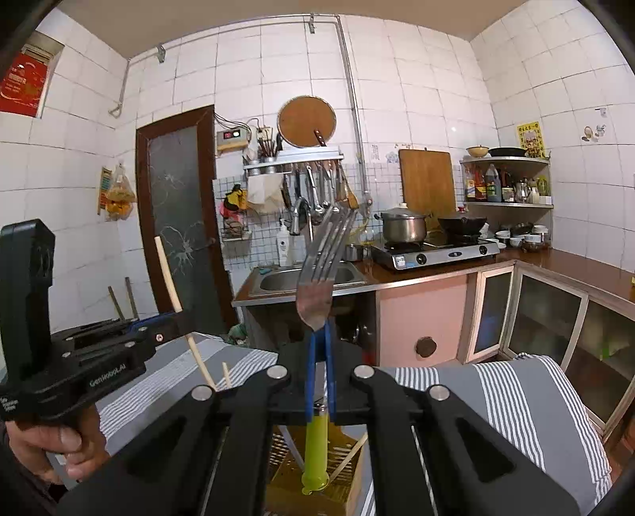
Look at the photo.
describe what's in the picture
A gripper holds a fork upright over a striped cloth in a white-tiled kitchen with a stove, sink, hanging utensils and corner shelves.
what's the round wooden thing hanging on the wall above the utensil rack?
It looks like a round wooden board.
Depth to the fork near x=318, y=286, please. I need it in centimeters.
About 12cm
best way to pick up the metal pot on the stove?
by its handles, keeping it level
